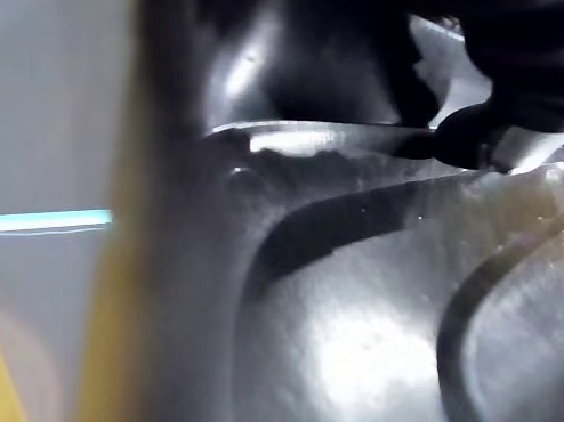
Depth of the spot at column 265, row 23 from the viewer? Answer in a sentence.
In camera coordinates, the spot at column 265, row 23 has a depth of 10.8 cm.
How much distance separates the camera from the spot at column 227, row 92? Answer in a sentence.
From the lens, the spot at column 227, row 92 is about 13.1 cm away.
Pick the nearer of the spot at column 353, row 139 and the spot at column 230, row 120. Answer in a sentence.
Of the spot at column 353, row 139 and the spot at column 230, row 120, the one in front from the camera's view is the spot at column 230, row 120.
